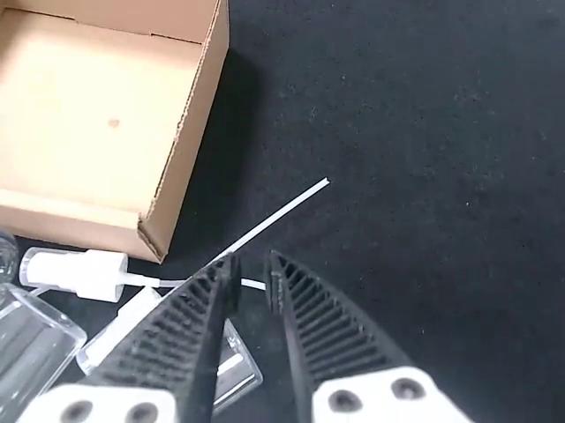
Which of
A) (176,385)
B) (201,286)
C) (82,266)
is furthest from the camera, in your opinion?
(82,266)

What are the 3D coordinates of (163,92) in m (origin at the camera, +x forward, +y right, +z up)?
(0.237, -0.067, 0.068)

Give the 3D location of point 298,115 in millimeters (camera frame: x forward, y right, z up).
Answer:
(238, 13, 55)

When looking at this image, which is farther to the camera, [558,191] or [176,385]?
[558,191]

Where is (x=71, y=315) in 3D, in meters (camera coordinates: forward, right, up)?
(0.185, -0.094, -0.050)

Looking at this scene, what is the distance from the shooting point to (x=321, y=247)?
8.15 inches

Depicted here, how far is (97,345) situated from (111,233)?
5.1 centimetres

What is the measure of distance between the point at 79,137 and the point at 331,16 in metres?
0.18

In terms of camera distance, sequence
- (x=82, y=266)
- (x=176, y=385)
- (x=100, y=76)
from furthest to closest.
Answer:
(x=100, y=76) → (x=82, y=266) → (x=176, y=385)

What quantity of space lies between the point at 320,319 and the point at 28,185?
18.2cm

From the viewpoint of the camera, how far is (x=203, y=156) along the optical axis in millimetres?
224

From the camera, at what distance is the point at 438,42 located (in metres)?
0.27

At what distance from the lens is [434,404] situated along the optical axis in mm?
76

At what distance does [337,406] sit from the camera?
7.7 cm

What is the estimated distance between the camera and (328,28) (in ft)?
0.88

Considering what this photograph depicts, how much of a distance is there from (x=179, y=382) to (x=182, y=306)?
0.03 meters

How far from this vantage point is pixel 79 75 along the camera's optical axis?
9.46 inches

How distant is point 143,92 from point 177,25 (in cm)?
4.7

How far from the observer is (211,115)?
234 millimetres

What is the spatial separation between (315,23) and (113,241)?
193 millimetres

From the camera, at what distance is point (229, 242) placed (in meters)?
0.20

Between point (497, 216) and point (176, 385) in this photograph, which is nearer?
point (176, 385)

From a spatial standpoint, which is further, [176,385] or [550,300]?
[550,300]
